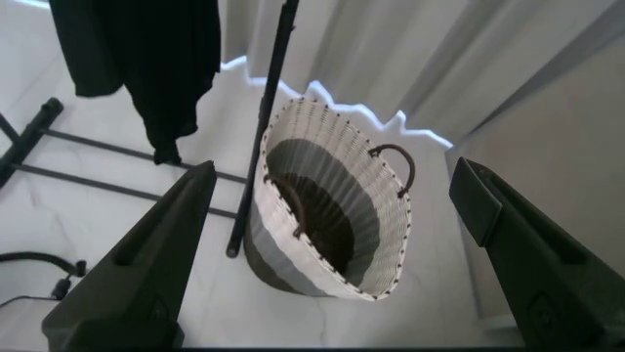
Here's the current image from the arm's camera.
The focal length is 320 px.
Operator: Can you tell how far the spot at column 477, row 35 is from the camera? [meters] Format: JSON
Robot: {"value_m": 1.109}
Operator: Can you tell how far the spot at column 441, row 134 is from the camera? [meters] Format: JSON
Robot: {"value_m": 1.519}
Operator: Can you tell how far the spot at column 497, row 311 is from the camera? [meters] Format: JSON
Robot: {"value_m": 1.097}
